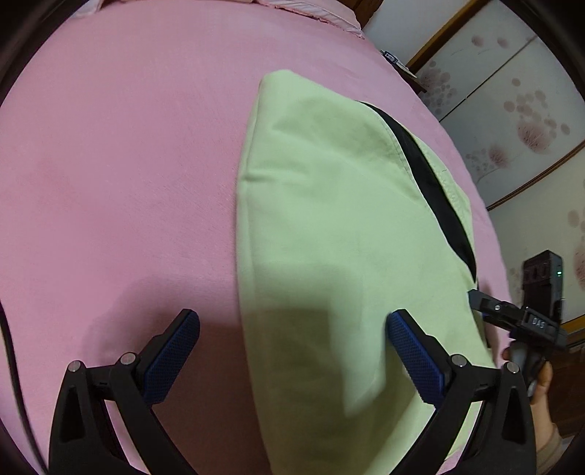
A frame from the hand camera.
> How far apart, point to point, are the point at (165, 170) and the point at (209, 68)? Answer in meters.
About 0.164 m apart.
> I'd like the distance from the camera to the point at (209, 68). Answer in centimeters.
Its depth is about 17.9 cm.
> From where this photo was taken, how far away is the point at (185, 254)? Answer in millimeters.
That's 107 mm.
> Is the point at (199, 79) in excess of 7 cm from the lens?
yes
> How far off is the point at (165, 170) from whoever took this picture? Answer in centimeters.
Depth: 11.9 cm.
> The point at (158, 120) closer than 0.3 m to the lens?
yes
